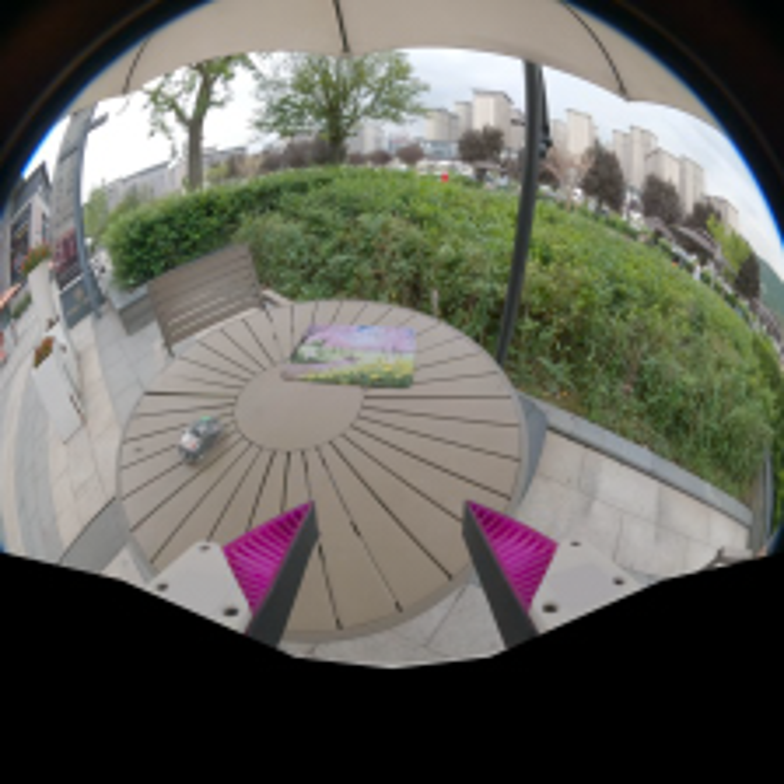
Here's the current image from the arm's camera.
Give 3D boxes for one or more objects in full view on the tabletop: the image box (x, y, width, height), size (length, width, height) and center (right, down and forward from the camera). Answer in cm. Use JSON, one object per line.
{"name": "small toy car", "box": [178, 416, 42, 46], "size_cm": [9.8, 5.1, 2.9], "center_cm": [-33.4, 8.2, 45.4]}

